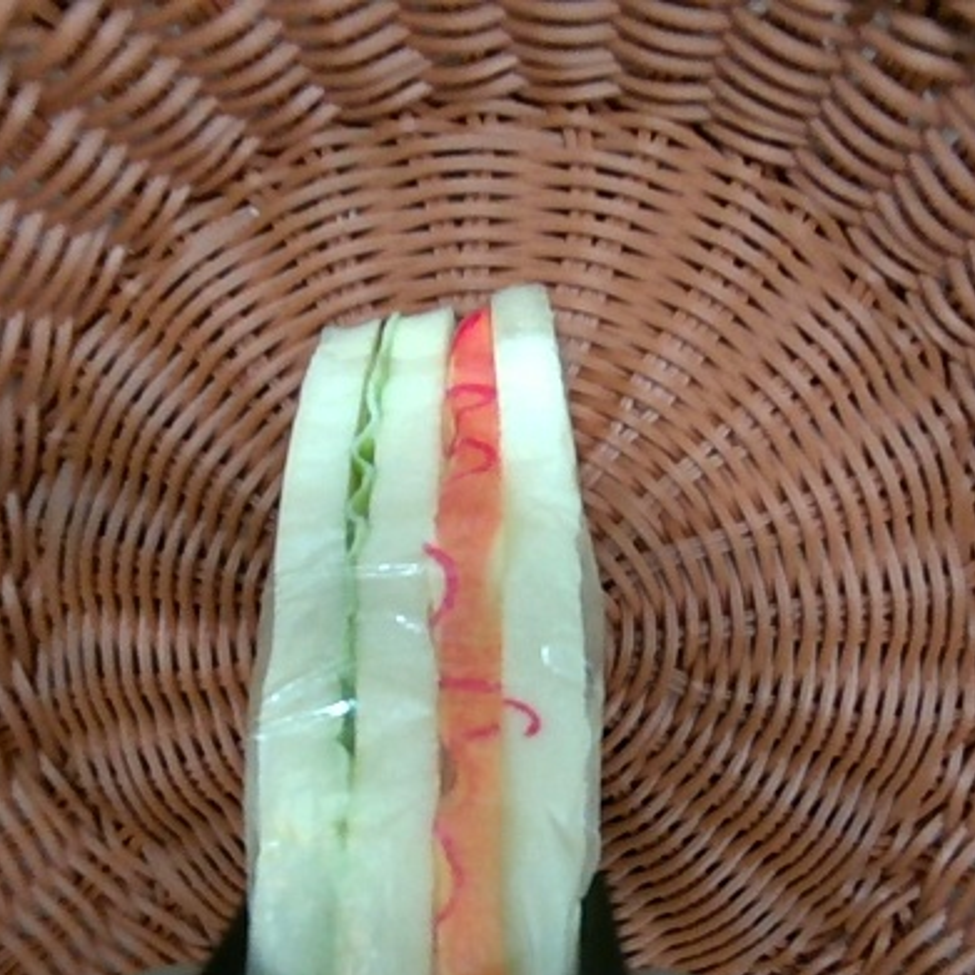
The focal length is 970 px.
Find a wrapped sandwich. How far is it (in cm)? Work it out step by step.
Location: (427, 724)
Edge pixels: (248, 739), (597, 745)
Size in pixels = √((597 - 248)² + (745 - 739)²) = 349 px
Physical size ≈ 5.1 cm
Depth = focal length · physical size / size in pixels = 970 · 5.1 / 349 = 14.2 cm
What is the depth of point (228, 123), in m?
0.19
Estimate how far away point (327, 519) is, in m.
0.15
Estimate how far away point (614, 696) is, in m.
0.22
